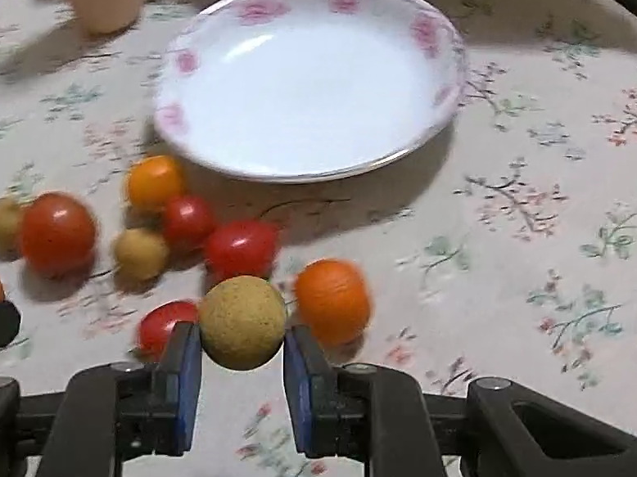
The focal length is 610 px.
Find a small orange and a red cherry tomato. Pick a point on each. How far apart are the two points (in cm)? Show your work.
Small orange: at (335, 307), depth ≈ 23.8 cm
Red cherry tomato: at (243, 248), depth ≈ 27.2 cm
Difference across the image ≈ 4.2 cm
Depth difference = 27.2 - 23.8 = 3.4 cm
Total distance = √(difference across the image² + depth difference²) = √(4.2² + 3.4²) = 5.4 cm
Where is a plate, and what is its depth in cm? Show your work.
Position in the image: (321, 78)
Edges: (159, 80), (463, 80)
Size in the image = 463 - 159 = 304 px
Real size ≈ 17.3 cm
Depth = focal length × real size / size in the image = 610 × 17.3 / 304 = 34.7 cm
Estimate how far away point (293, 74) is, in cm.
36.7
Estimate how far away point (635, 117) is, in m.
0.300
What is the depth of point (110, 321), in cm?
28.6
